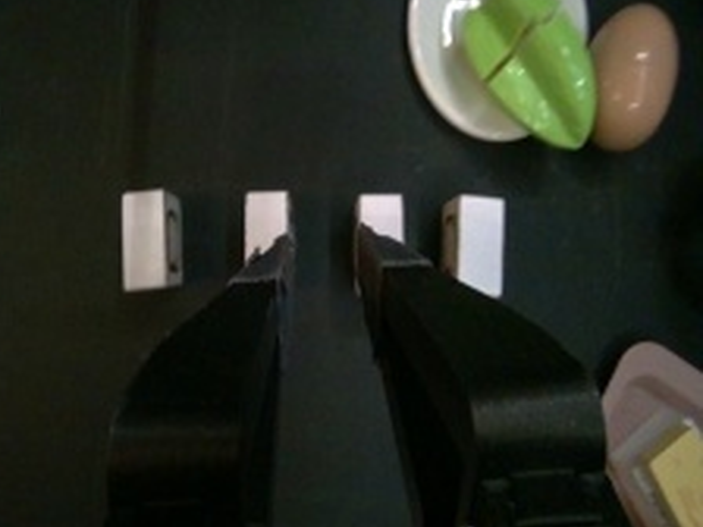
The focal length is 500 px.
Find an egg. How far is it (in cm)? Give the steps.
Location: (635, 54)
Edge pixels: (597, 76), (676, 76)
Size in the image = 676 - 597 = 79 px
True size ~ 3.7 cm
Depth = focal length * true size / size in the image = 500 * 3.7 / 79 = 23.4 cm
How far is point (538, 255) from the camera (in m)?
0.26
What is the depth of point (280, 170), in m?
0.27
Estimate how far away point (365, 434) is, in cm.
25.2
